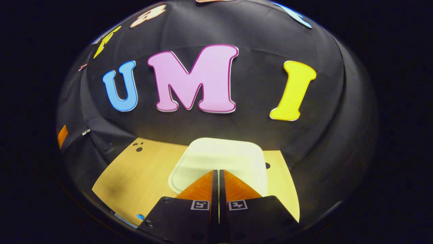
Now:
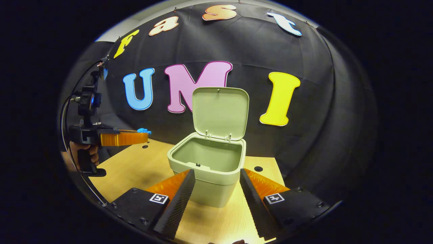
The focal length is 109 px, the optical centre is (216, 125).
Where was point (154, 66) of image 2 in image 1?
[135, 58]
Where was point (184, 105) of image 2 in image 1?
[176, 102]
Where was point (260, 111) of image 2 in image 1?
[271, 105]
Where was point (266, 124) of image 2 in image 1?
[275, 120]
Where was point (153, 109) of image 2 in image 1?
[139, 109]
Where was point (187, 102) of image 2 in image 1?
[180, 98]
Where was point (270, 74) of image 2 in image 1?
[285, 62]
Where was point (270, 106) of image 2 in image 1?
[283, 100]
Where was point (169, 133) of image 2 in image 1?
[163, 133]
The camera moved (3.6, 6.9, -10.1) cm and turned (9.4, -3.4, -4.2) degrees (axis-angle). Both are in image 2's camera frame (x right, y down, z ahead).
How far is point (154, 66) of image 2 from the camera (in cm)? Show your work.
In image 1: (135, 58)
Lens distortion: too large to triangulate
Depth by eye ≈ 44.6 cm
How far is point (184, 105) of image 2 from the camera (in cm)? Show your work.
In image 1: (176, 102)
Lens distortion: too large to triangulate
Depth by eye ≈ 54.0 cm
